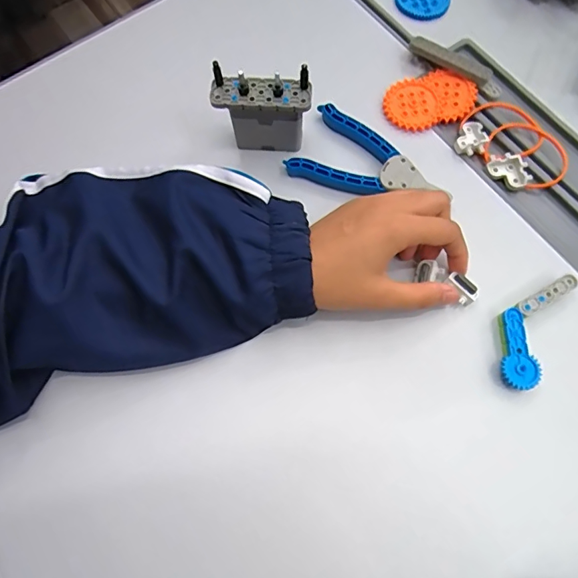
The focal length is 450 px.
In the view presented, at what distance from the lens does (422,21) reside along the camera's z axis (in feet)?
1.380

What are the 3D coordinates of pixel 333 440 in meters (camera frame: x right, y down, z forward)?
(0.030, 0.104, 0.307)

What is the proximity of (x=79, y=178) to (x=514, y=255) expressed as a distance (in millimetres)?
328

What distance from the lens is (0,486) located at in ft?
0.975

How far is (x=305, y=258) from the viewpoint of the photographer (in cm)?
29.0

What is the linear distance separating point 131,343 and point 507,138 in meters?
0.336

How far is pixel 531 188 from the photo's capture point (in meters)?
0.363

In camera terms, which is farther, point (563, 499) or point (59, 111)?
point (59, 111)

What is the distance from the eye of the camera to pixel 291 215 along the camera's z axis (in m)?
0.300

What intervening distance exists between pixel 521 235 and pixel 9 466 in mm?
409

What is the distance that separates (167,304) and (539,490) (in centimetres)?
27.0

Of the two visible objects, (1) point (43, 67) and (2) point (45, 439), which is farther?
(1) point (43, 67)

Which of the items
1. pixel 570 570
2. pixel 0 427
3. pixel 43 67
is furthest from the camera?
pixel 43 67

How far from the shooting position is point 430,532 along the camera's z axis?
0.291m

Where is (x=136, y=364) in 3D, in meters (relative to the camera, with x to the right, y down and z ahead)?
(-0.105, 0.052, 0.309)

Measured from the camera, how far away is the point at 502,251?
0.347m

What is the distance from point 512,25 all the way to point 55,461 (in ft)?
1.736

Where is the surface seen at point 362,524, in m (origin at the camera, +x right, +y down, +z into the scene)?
(0.048, 0.155, 0.295)

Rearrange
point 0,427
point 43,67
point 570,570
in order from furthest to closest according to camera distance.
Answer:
1. point 43,67
2. point 0,427
3. point 570,570

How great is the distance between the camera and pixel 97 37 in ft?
1.389

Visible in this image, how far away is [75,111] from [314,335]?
1.141ft

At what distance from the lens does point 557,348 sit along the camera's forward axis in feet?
1.058
